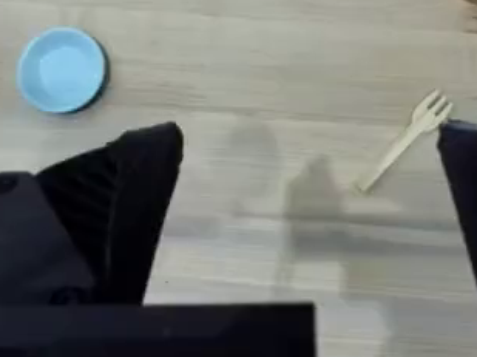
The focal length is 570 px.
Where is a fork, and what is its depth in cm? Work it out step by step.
Pixel: (431, 112)
Opposite edges: (357, 187), (446, 98)
Size in pixels = sqrt((446 - 357)^2 + (187 - 98)^2) = 126 px
Actual size: about 11.4 cm
Depth = focal length * actual size / size in pixels = 570 * 11.4 / 126 = 51.6 cm
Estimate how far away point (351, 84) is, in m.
0.52
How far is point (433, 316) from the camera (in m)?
0.48
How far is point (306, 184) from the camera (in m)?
0.50
